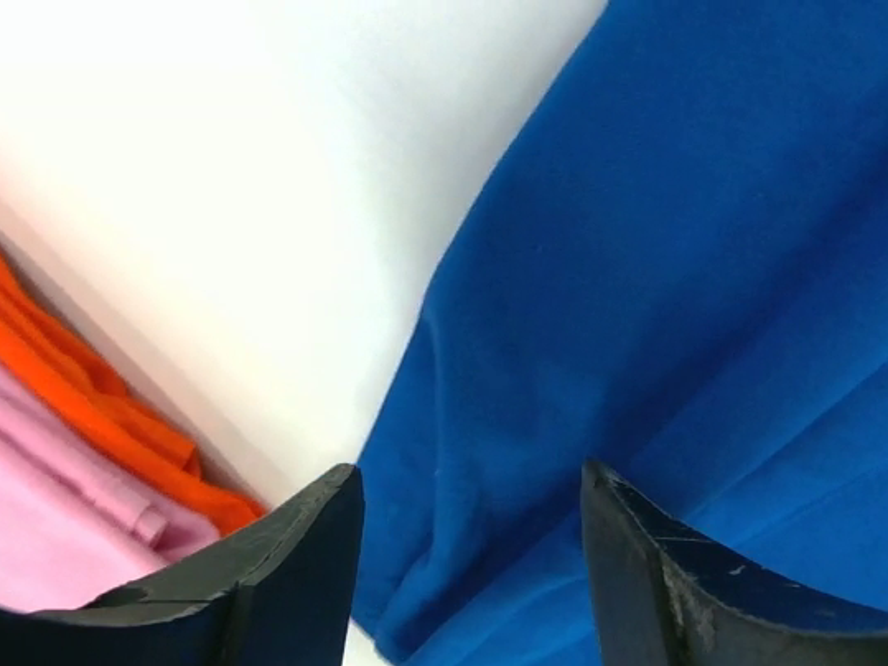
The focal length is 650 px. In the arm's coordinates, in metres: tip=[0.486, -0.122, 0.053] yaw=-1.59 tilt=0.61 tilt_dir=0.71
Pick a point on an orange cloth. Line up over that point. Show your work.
Orange cloth: pixel (78, 388)
Spot straight below the gripper: (495, 449)
Gap right in the picture ~ -0.146 m
Gap up in the picture ~ -0.004 m
Picture right, in the arm's axes = (cos(yaw), sin(yaw)) = (cos(-1.59), sin(-1.59)) = (-0.019, -1.000)
Picture up, in the arm's axes = (-sin(yaw), cos(yaw)) = (1.000, -0.019)
Move = gap right * picture right + gap up * picture up = -0.146 * (-0.019, -1.000) + (-0.004) * (1.000, -0.019) = (-0.001, 0.146) m
Target = tip + move = (0.486, -0.122) + (-0.001, 0.146) = (0.485, 0.024) m
Distance to move = sqrt((-0.001)**2 + 0.146**2) = 0.146 m
Already lined up (within 0.02 m)? 0.146 >= 0.02, so no
